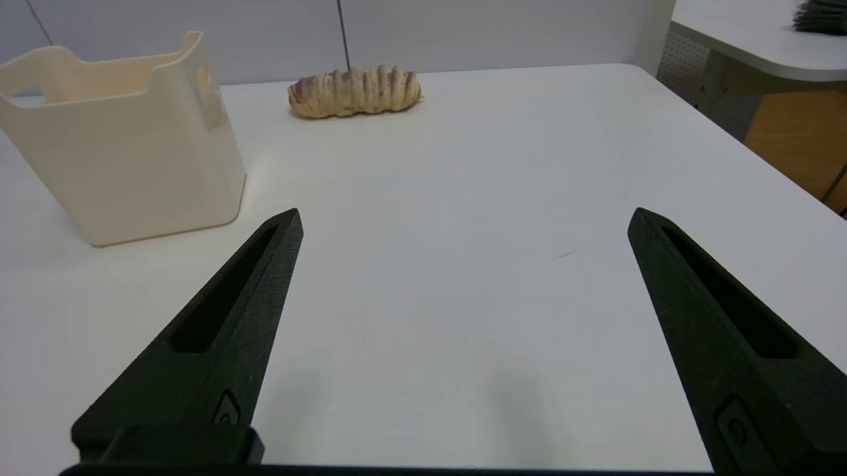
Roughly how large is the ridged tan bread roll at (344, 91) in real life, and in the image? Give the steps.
Physical span ≈ 15.0 cm
Endpoints: (288, 97), (419, 85)
Apparent span = √((419 - 288)² + (97 - 85)²) = 132 px
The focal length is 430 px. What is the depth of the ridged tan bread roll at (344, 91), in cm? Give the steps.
Distance from the camera = focal length × physical span / apparent span = 430 × 15.0 / 132 = 48.9 cm
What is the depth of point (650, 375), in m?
0.216
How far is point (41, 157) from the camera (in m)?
0.273
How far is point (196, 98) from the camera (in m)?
0.292
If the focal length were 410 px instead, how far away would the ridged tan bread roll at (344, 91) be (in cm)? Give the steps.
Distance from the camera = focal length × physical span / apparent span = 410 × 15.0 / 132 = 46.6 cm
